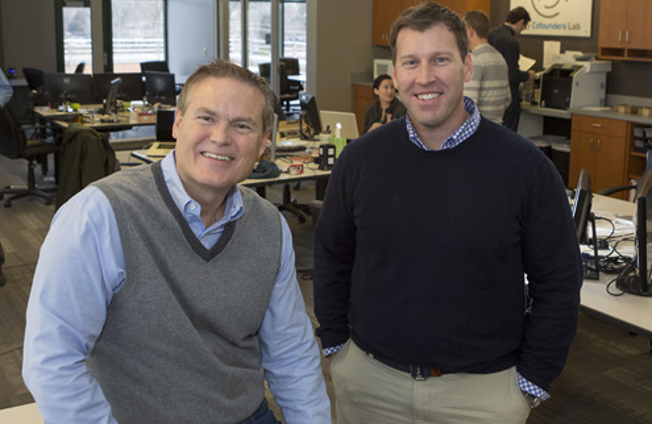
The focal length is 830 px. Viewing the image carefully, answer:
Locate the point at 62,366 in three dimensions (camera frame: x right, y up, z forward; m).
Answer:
(-0.44, -0.26, 1.40)

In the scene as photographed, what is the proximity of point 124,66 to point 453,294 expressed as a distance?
45.6 feet

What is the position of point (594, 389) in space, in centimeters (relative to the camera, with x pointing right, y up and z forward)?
(126, -83, 385)

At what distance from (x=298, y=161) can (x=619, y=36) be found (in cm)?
381

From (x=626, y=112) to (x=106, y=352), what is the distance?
7.10 m

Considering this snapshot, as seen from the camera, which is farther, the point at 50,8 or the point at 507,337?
the point at 50,8

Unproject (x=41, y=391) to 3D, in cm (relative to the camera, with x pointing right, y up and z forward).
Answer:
(-48, -30, 139)

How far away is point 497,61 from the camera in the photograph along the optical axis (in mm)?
6423

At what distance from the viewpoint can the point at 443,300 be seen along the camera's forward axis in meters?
1.87

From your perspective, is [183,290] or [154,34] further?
[154,34]

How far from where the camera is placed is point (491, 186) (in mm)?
1832

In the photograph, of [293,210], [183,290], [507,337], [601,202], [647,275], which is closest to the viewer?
[183,290]

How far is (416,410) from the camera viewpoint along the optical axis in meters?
1.94

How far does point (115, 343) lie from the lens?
1.50 metres

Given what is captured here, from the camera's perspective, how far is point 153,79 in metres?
8.62

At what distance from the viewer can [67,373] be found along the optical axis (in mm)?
1399

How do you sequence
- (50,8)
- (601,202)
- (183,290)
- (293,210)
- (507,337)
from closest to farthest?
1. (183,290)
2. (507,337)
3. (601,202)
4. (293,210)
5. (50,8)

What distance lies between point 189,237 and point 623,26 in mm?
7093

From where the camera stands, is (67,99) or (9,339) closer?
(9,339)

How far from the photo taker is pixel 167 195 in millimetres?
1555

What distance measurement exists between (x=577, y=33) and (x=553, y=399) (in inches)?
220

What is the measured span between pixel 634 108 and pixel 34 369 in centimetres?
742

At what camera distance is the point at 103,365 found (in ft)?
4.96
